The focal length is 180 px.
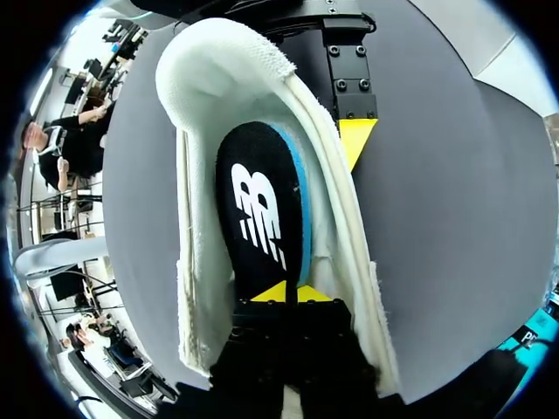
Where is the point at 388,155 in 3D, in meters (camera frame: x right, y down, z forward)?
(0.075, -0.046, 0.125)

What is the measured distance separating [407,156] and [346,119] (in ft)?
0.26

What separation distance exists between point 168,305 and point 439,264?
13.07 inches

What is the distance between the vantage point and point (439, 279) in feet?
0.39

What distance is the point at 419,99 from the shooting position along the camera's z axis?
0.11 meters

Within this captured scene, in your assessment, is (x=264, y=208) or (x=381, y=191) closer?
(x=264, y=208)

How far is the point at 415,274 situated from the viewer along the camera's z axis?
12.5cm

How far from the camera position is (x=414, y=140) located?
0.12 meters

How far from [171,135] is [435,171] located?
0.919ft

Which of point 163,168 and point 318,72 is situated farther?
point 163,168

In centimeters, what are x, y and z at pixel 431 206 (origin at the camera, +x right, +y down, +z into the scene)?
(11.4, -0.7, 11.9)

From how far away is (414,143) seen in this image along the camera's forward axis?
0.12 m

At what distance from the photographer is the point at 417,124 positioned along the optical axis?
0.379 ft

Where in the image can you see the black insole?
(259,210)

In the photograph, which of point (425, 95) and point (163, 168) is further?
point (163, 168)

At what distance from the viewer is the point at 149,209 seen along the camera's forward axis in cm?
19.0

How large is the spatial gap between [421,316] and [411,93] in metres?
0.21

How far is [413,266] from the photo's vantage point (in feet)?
0.41
